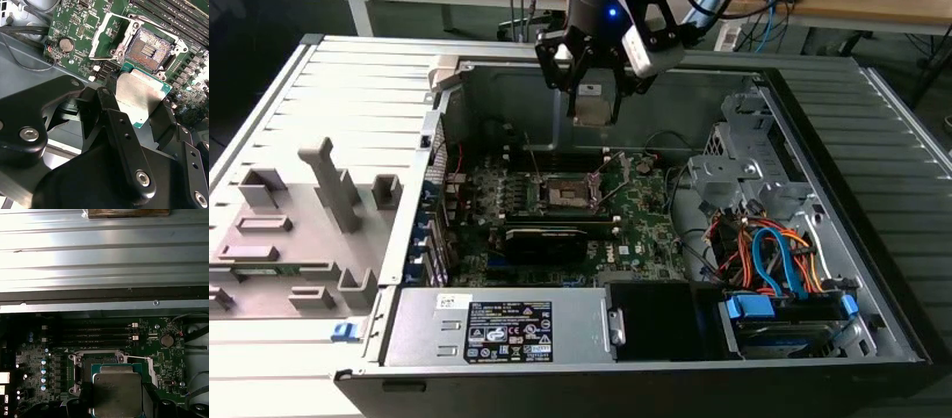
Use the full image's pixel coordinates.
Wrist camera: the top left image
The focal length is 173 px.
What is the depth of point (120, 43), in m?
0.246
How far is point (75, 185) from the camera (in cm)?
5.9
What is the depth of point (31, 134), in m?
0.063
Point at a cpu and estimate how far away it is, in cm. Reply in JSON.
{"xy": [139, 89], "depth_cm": 14.7}
